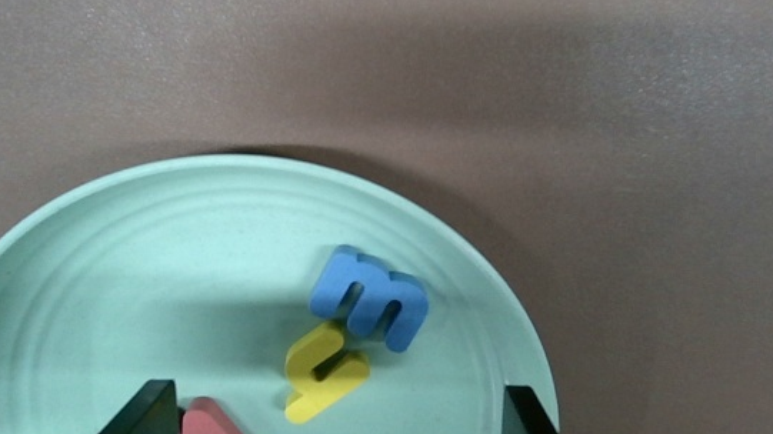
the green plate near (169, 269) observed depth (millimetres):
182
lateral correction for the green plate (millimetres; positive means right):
-58
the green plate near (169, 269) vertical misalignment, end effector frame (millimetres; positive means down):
-39
